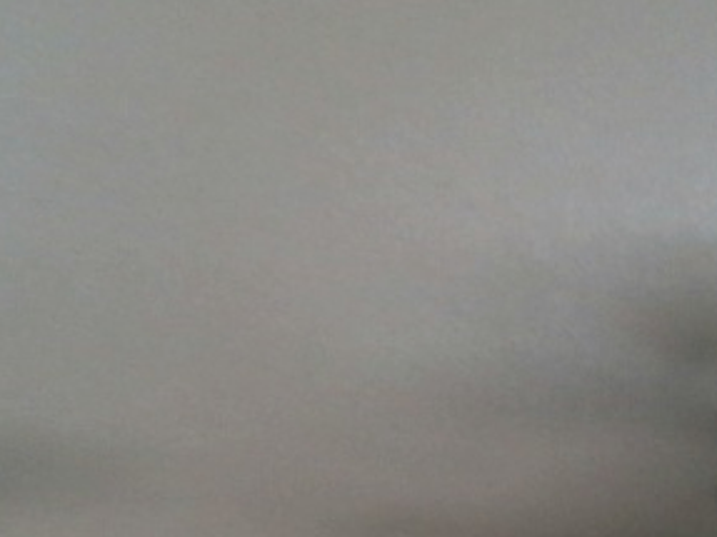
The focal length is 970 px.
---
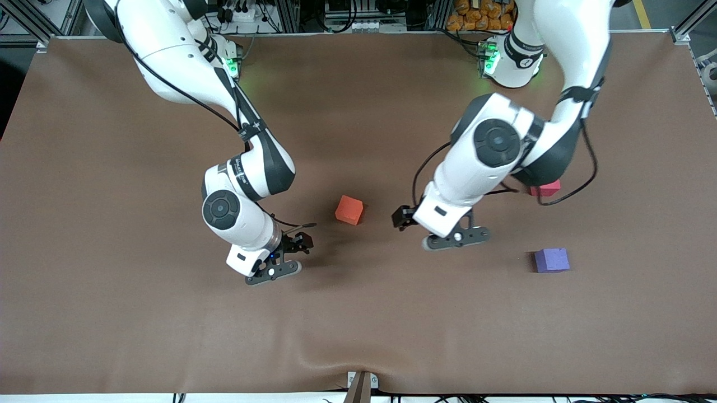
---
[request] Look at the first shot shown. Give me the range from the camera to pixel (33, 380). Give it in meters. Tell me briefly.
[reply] Looks like 0.381 meters.
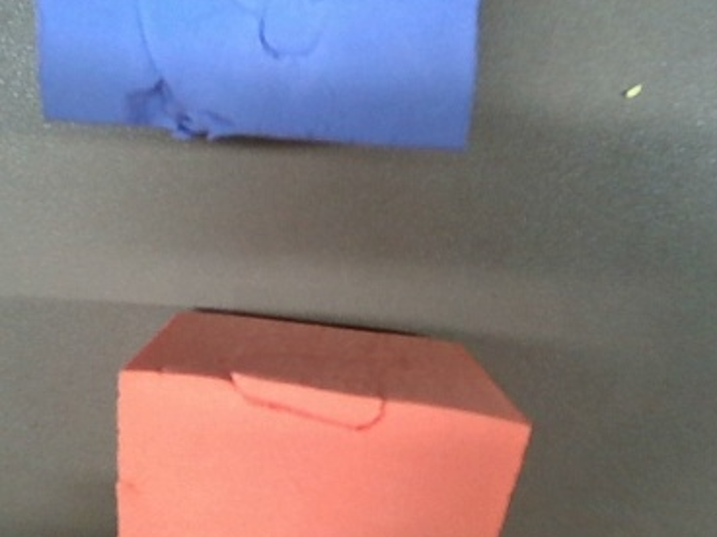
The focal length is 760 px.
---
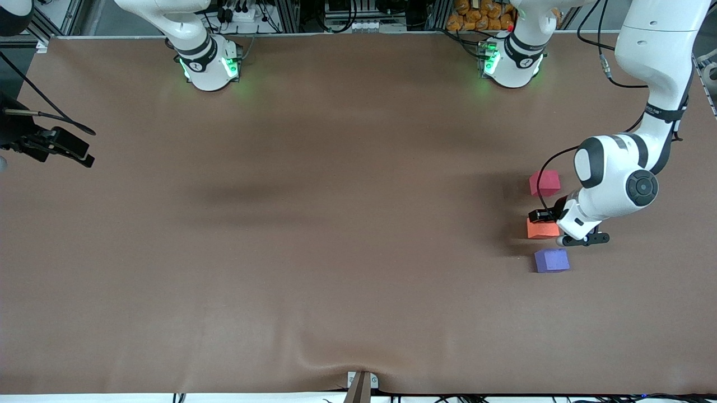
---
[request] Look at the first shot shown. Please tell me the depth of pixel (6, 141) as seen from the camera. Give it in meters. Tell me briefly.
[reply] Depth: 0.378 meters.
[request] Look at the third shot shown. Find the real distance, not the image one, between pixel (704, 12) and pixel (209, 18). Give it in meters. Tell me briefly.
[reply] Best guess: 0.117 meters.
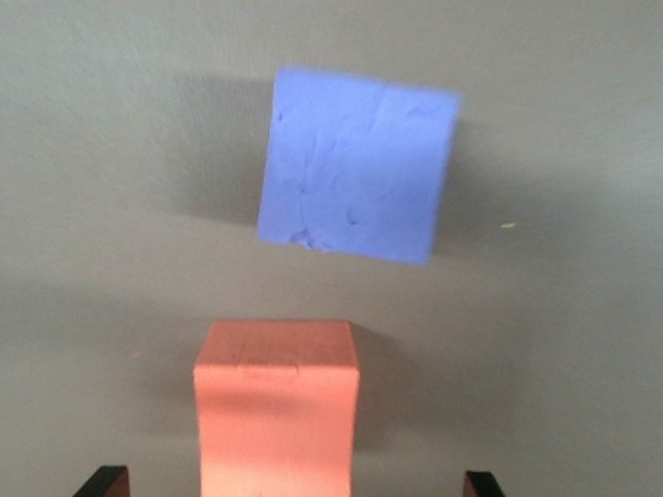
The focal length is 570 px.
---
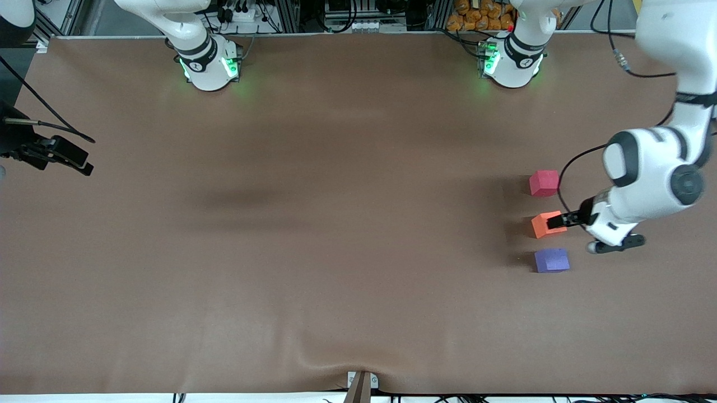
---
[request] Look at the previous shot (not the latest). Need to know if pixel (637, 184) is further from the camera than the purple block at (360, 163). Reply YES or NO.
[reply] YES
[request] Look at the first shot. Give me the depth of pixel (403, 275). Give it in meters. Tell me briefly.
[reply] About 0.397 meters from the camera.
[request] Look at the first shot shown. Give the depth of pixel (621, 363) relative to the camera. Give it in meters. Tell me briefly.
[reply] It's roughly 0.410 meters from the lens.
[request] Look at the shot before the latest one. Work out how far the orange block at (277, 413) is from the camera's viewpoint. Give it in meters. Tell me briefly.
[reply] 0.213 meters from the camera.
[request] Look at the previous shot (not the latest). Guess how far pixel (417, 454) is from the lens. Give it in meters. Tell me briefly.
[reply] 0.279 meters.
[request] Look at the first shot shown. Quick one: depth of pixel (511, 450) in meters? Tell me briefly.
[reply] 0.404 meters, roughly.
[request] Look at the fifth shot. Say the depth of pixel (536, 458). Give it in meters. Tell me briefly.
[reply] 0.283 meters from the camera.
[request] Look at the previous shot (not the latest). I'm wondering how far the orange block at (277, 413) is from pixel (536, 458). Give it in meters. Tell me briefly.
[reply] Approximately 0.152 meters.
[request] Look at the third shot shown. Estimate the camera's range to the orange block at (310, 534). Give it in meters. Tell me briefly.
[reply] The camera is 0.117 meters from the orange block at (310, 534).
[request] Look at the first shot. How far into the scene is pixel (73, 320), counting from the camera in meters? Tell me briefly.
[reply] The camera is 0.382 meters from pixel (73, 320).
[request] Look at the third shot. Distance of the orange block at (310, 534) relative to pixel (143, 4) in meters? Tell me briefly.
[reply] It's about 0.082 meters.
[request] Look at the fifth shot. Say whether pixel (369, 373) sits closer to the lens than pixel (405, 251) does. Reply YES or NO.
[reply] NO
